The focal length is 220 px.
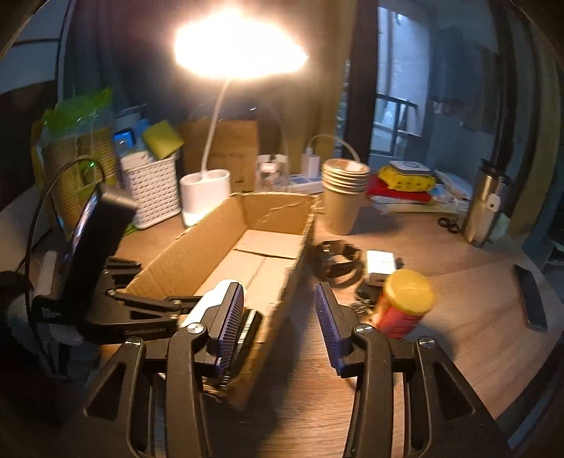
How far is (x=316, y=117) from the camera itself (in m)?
0.453

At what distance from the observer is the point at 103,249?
105 millimetres

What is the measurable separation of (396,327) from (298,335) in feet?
0.324

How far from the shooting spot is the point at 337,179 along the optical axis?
30.0 centimetres

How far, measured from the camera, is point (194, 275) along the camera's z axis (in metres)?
0.240

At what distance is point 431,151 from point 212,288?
241.7cm

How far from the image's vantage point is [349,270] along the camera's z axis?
26.3cm

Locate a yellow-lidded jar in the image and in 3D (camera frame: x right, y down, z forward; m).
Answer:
(405, 303), at (0.112, 0.064, 0.160)

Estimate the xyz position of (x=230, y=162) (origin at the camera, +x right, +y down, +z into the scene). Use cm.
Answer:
(-9.3, -13.0, 39.5)

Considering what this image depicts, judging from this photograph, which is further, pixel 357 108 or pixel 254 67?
pixel 357 108

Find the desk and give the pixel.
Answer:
(469, 282)

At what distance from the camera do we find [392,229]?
0.368 m

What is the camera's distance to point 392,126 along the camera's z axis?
189.5 centimetres

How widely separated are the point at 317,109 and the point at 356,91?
176 mm

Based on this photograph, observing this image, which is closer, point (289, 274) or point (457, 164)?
point (289, 274)

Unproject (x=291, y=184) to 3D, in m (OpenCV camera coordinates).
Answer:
(0.027, -0.102, 0.468)

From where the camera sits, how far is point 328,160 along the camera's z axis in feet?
1.071

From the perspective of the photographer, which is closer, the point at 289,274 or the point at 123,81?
the point at 289,274

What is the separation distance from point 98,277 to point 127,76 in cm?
54.6
